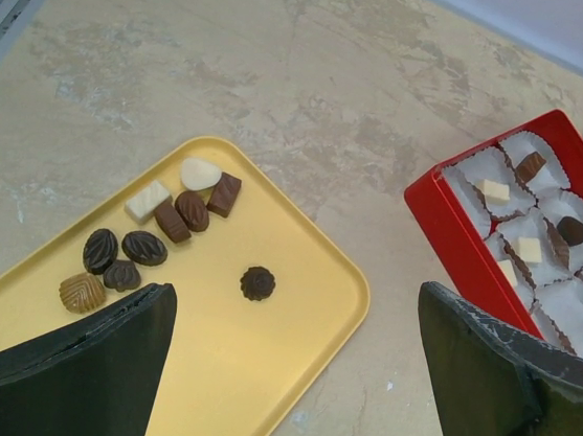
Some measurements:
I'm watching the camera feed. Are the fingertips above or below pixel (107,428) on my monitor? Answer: Above.
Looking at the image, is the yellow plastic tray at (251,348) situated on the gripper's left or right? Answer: Left.
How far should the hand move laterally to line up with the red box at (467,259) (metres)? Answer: 0.146m to the right.
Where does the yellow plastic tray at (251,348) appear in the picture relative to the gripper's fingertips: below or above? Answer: Below.
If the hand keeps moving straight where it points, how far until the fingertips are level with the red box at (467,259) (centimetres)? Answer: 17.0cm.
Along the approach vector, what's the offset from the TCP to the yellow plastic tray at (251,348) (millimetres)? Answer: 85mm.
